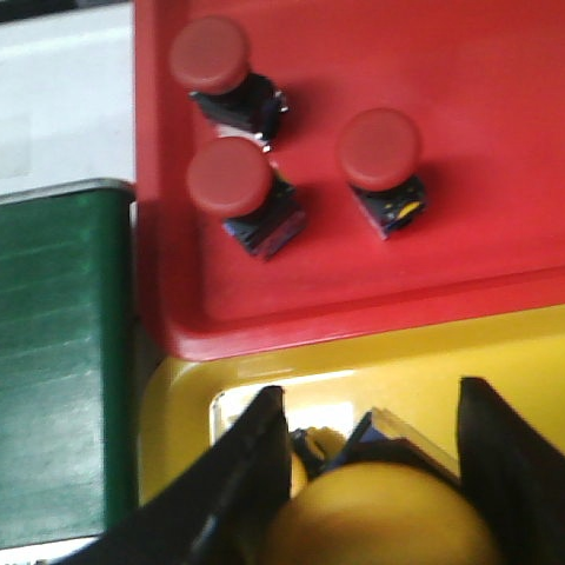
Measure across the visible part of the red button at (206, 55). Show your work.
Actual size: about 3.8 cm
Edges: (170, 55), (248, 55)
Apparent size = 248 - 170 = 78 px
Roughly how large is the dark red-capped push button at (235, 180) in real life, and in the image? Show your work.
Actual size: about 3.7 cm
Edges: (193, 159), (266, 196)
Apparent size = sqrt((266 - 193)^2 + (196 - 159)^2) = 82 px
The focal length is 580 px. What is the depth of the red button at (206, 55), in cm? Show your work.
Distance = focal length * actual size / apparent size = 580 * 3.8 / 78 = 28.3 cm
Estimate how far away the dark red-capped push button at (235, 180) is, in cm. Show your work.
Distance = focal length * actual size / apparent size = 580 * 3.7 / 82 = 26.2 cm
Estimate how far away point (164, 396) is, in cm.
28.1
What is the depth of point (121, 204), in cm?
27.3
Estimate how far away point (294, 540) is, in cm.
8.2
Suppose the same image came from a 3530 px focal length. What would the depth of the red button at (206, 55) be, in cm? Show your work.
Distance = focal length * actual size / apparent size = 3530 * 3.8 / 78 = 172.0 cm
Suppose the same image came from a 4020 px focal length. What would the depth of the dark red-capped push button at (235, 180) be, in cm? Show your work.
Distance = focal length * actual size / apparent size = 4020 * 3.7 / 82 = 181.4 cm
